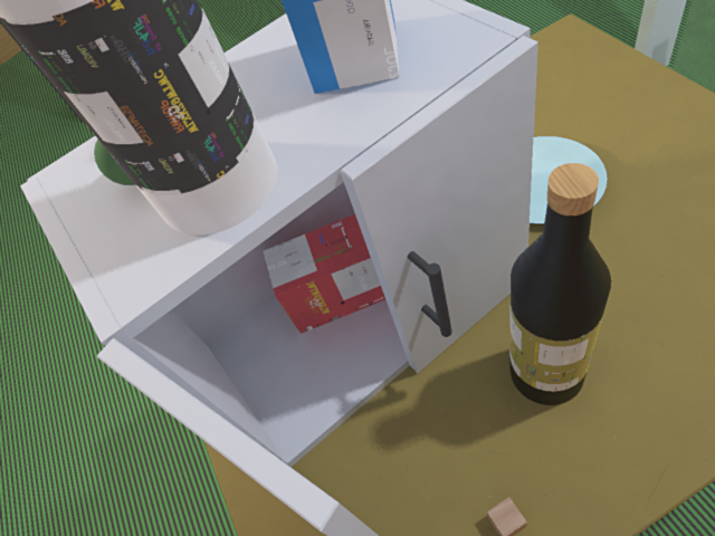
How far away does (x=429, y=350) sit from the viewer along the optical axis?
1.953 feet

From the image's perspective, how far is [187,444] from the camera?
58.30 inches

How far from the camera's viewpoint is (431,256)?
1.571 ft

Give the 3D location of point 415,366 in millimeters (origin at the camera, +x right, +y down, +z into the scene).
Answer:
(64, 109, 600)

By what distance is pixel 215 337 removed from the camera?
2.254 ft

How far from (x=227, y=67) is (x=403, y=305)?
268 mm

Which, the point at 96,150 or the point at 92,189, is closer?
the point at 96,150

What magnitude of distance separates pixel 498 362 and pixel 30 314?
182.7 cm

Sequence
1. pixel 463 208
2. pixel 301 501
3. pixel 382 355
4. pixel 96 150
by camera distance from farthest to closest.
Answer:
pixel 382 355, pixel 463 208, pixel 96 150, pixel 301 501

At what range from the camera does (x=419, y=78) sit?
1.306ft

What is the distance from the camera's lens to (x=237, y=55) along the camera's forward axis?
0.472 metres

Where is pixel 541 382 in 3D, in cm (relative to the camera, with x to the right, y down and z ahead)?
(17.6, 11.0, 52.1)

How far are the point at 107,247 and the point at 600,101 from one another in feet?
2.312

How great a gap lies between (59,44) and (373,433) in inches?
18.49

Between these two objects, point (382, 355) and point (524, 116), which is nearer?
point (524, 116)

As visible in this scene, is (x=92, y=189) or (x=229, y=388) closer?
(x=92, y=189)

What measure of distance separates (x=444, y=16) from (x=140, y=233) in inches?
11.37

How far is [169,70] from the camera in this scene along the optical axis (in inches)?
10.61

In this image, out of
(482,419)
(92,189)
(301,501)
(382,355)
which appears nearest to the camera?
(301,501)

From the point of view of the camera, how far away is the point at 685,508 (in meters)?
1.142

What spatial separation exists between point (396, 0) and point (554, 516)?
486 millimetres

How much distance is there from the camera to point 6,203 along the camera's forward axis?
228.3 centimetres

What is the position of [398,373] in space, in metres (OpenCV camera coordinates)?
(0.046, 0.120, 0.618)
